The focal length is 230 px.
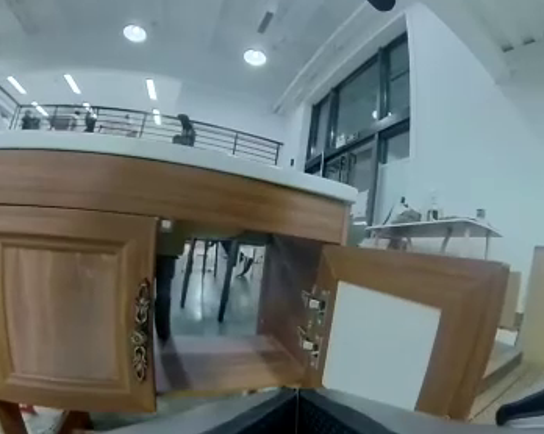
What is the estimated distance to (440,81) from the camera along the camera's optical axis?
245.9 cm

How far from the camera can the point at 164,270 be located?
0.453 meters

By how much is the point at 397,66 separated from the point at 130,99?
6.013 m

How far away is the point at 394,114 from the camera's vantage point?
338.4 centimetres

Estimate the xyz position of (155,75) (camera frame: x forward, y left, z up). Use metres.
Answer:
(5.682, 2.991, 3.745)

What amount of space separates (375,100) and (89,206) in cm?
493.2

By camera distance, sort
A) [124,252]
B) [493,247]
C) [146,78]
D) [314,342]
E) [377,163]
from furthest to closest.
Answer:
1. [146,78]
2. [377,163]
3. [493,247]
4. [314,342]
5. [124,252]

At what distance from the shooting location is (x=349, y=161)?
14.412 feet

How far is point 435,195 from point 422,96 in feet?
4.664

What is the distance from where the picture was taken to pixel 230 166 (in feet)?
1.089

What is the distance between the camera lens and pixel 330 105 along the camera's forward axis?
539.6 centimetres

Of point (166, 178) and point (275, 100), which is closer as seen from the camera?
point (166, 178)

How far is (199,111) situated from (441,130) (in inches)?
218.86

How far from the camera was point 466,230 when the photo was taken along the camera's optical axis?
4.415 ft

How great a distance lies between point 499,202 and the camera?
5.424ft

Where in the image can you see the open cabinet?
(249, 330)

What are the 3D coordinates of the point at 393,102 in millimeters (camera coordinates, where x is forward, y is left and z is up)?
(3748, -2017, 2075)

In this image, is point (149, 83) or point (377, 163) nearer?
point (377, 163)
